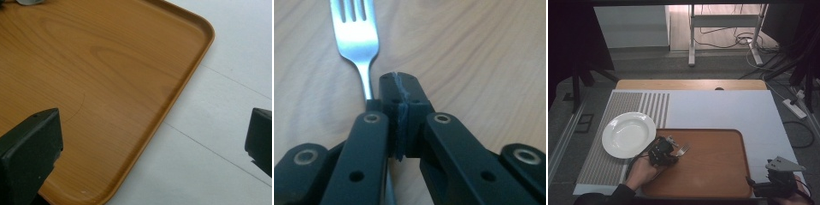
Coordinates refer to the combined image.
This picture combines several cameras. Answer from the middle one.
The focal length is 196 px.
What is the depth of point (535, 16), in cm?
13.2
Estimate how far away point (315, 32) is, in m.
0.109
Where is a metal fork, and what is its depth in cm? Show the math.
Position in the image: (355, 31)
Endpoints: (339, 51), (378, 45)
Size in the image = √((378 - 339)² + (51 - 45)²) = 39 px
Physical size ≈ 2.2 cm
Distance = focal length · physical size / size in the image = 196 · 2.2 / 39 = 11.1 cm
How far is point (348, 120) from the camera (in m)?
0.107
